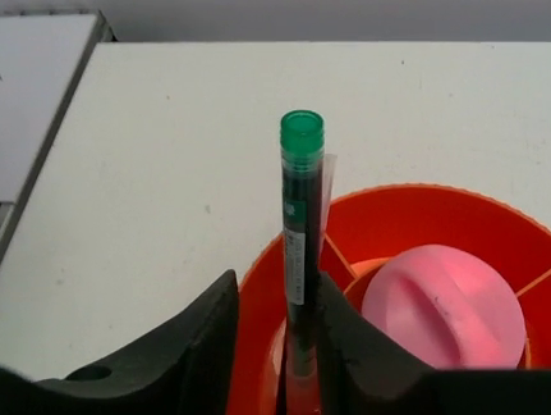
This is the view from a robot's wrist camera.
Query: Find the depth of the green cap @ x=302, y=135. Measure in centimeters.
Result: Roughly 10.2 centimeters from the viewpoint.
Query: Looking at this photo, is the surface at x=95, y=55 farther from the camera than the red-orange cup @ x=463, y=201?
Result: yes
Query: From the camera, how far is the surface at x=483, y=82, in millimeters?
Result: About 348 millimeters.
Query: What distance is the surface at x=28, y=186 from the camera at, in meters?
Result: It's 0.370 meters away.
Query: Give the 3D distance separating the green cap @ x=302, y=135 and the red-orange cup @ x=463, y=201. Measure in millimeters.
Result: I get 129 millimeters.
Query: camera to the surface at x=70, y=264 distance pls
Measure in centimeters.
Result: Roughly 32.9 centimeters.
